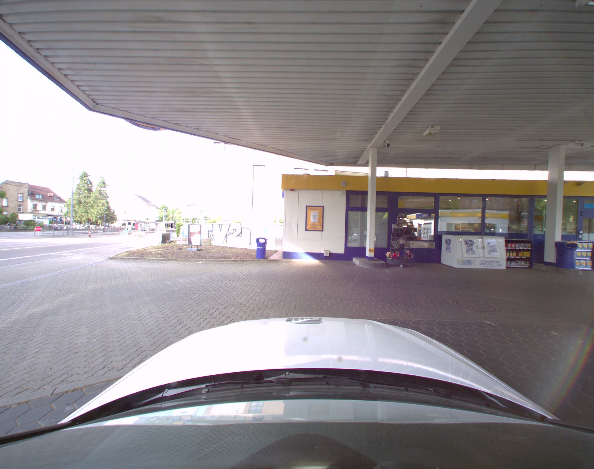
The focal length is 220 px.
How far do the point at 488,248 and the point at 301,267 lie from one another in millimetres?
6933

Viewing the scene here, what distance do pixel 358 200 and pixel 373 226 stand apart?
1592mm

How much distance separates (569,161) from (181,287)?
16333 millimetres

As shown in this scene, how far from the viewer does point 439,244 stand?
9.21m

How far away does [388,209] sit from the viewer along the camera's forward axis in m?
9.28

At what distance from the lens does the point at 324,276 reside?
6.79m

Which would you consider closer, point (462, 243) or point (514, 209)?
point (462, 243)

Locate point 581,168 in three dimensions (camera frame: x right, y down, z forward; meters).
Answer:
(13.16, -3.01, 10.43)

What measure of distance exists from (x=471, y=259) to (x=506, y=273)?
1049mm

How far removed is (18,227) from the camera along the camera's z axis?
3917cm

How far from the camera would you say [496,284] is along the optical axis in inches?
244

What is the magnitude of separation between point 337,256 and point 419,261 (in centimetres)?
341

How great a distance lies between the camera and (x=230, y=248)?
15.5 m

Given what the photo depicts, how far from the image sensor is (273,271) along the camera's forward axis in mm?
7365

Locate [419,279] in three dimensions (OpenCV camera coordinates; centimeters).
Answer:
(347, 134, 654)

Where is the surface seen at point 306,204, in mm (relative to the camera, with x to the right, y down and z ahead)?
(201, -1192, 9371)

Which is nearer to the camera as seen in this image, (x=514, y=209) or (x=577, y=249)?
(x=577, y=249)

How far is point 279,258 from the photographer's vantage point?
946 centimetres

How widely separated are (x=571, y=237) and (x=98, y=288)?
16809 millimetres

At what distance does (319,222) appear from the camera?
9.31 metres

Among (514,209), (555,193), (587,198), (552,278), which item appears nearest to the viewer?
(552,278)

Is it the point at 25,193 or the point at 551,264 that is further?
the point at 25,193

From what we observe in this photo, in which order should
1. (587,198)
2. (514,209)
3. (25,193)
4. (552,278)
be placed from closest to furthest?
(552,278)
(587,198)
(514,209)
(25,193)
